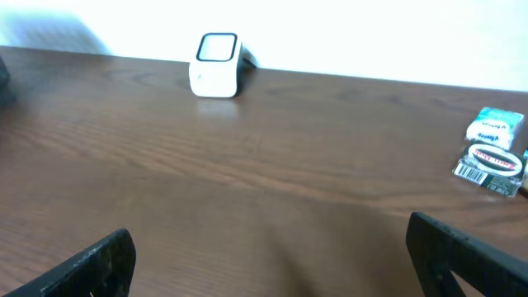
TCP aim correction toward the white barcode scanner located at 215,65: Left: 3.3 in, up: 0.3 in.
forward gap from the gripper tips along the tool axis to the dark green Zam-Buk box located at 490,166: 8.7 in.
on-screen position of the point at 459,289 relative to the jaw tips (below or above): Below.
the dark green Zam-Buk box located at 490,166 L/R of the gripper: Right.
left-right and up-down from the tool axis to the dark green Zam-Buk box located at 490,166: Right: 11.1 in, down: 3.4 in.
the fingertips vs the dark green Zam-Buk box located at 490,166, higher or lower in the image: Lower.
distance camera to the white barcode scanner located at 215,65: 18.4 in.
